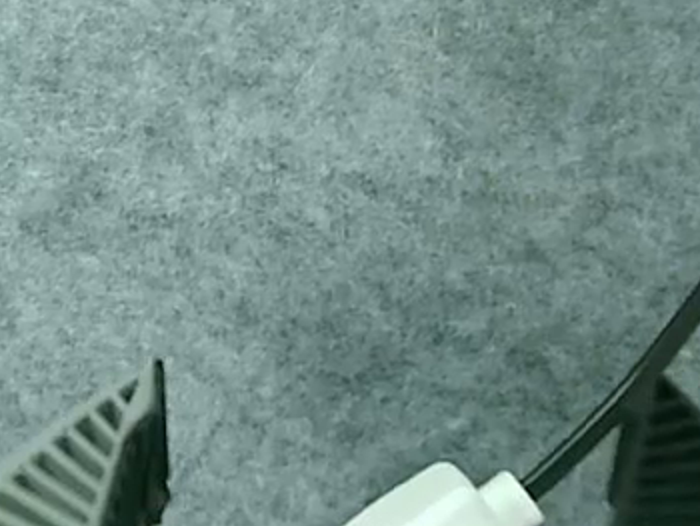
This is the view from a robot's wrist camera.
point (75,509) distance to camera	9cm
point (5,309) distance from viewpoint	18cm
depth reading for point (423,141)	20cm
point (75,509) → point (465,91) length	14cm
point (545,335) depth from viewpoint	21cm
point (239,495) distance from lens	19cm
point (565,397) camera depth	21cm
